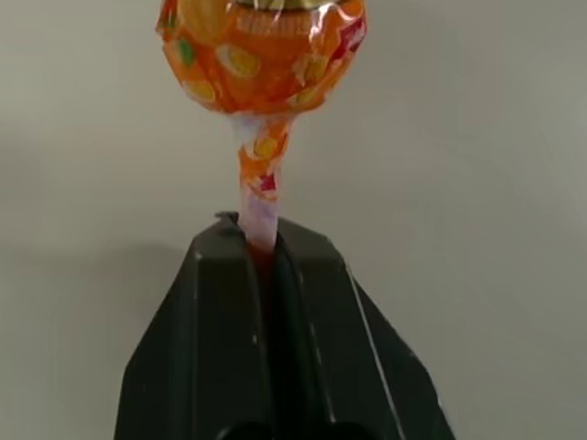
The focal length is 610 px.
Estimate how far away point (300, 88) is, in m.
0.077
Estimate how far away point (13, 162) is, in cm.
11.3
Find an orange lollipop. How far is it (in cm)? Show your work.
Location: (260, 16)
Edges: (202, 105), (366, 24)
Size in the image = sqrt((366 - 202)^2 + (105 - 24)^2) = 183 px
Physical size: about 2.4 cm
Depth = focal length * physical size / size in the image = 610 * 2.4 / 183 = 8.0 cm
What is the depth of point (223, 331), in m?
0.066
